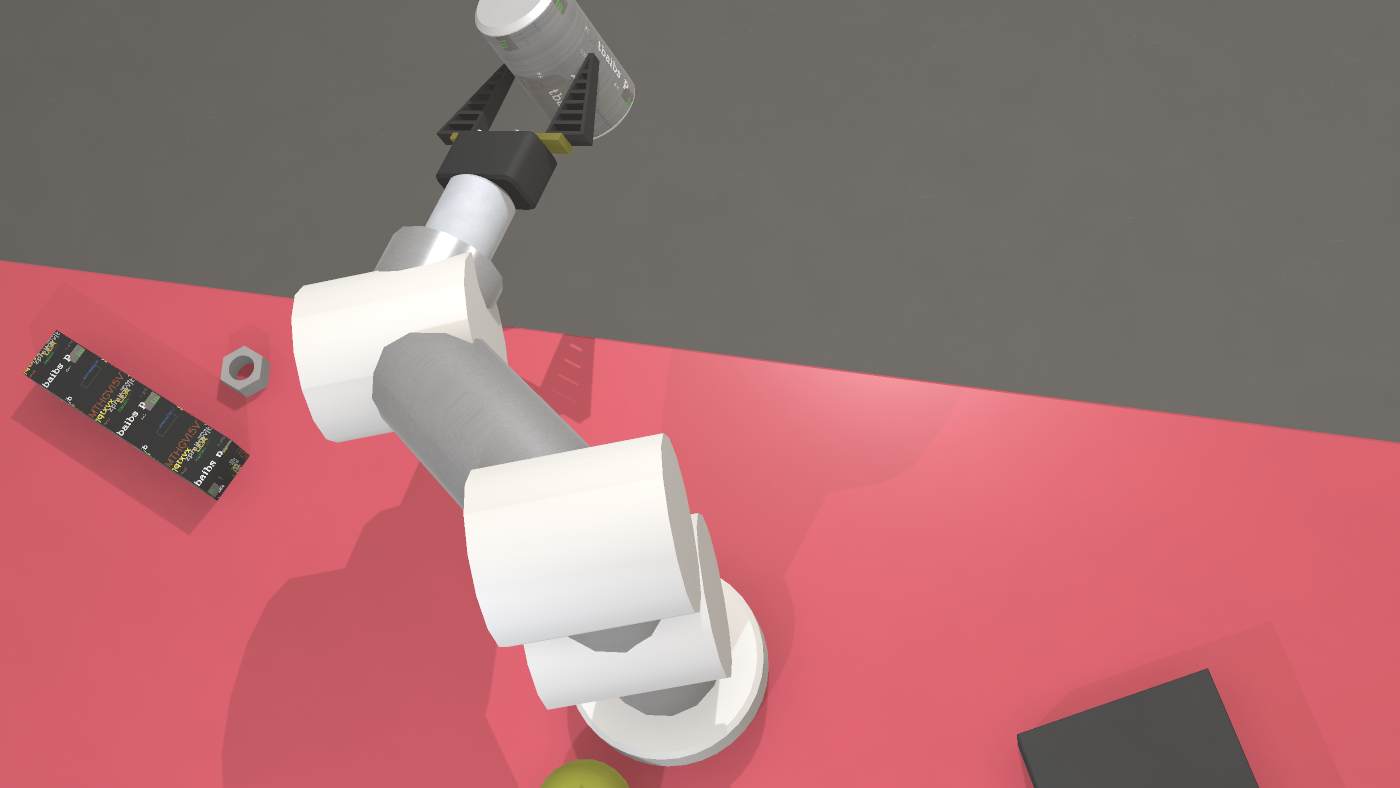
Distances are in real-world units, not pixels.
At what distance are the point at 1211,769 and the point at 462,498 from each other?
51.5 cm

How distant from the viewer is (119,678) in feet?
4.668

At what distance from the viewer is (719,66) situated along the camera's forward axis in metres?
2.393

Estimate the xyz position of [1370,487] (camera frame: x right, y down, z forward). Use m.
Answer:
(0.464, 0.065, 1.322)

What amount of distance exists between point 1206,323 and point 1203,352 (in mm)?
36

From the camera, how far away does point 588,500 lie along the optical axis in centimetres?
105.8

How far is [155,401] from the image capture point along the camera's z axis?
4.783 feet

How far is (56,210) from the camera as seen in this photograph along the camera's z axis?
2478 millimetres

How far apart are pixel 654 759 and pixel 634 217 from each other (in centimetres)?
113.3

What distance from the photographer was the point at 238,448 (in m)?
1.450

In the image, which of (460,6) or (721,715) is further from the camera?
(460,6)

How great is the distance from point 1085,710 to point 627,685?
31.4cm

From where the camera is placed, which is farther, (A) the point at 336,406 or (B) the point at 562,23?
(B) the point at 562,23

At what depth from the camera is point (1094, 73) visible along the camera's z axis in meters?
2.305

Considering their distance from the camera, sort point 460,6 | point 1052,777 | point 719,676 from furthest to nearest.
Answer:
point 460,6 > point 1052,777 > point 719,676

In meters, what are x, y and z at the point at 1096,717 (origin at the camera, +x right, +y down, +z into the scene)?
(0.261, 0.213, 1.258)

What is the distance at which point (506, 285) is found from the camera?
2.333 m
